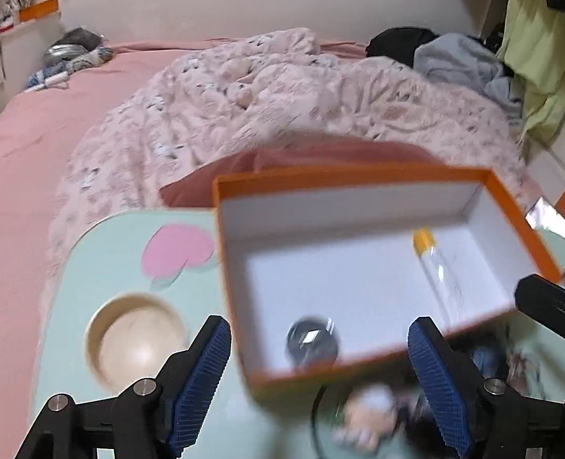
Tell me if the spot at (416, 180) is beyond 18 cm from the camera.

yes

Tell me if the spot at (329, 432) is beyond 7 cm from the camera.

yes

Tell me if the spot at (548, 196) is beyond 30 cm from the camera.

yes

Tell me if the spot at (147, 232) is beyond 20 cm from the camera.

yes

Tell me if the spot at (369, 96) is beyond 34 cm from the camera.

yes

